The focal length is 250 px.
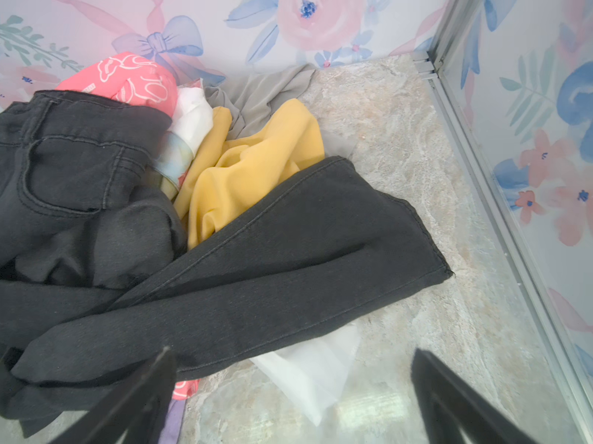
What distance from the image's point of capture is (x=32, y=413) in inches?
7.87

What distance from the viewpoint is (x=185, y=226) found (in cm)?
28.0

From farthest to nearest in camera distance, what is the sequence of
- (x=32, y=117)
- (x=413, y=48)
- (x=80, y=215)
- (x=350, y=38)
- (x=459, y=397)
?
(x=413, y=48)
(x=350, y=38)
(x=32, y=117)
(x=80, y=215)
(x=459, y=397)

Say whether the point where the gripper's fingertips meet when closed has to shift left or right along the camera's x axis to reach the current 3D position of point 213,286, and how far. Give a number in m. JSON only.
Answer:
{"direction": "left", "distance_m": 0.078}

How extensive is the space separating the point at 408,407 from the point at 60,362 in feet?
1.129

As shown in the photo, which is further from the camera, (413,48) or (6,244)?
(413,48)

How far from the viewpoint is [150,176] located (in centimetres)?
26.3

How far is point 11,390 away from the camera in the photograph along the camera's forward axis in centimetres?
20.8

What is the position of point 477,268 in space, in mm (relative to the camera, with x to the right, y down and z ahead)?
(239, 57, 333)

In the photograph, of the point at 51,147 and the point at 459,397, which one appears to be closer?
the point at 459,397

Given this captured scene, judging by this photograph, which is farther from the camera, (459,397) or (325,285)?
(325,285)

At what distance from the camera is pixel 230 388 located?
30.4cm

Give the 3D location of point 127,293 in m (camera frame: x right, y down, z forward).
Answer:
(-0.155, 0.062, 0.227)

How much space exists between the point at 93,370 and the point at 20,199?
14.4 centimetres

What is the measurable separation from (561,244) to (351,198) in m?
0.296

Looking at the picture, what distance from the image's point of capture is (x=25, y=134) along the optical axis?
229 mm

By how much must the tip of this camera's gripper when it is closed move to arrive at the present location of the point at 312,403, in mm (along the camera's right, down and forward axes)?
(16, 103, 130)

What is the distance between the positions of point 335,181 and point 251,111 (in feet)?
0.713

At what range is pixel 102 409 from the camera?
0.065 meters

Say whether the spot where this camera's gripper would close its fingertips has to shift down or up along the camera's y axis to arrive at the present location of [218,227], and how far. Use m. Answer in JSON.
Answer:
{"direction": "up", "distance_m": 0.045}

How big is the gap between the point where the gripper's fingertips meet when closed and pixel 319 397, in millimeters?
152

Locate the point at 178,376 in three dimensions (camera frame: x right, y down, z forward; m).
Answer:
(-0.093, 0.113, 0.195)

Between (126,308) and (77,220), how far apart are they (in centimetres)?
8.2

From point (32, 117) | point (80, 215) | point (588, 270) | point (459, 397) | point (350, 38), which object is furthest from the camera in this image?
point (350, 38)

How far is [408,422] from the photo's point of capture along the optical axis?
0.928 feet

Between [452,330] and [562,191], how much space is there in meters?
0.220

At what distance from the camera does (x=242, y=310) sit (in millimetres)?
218
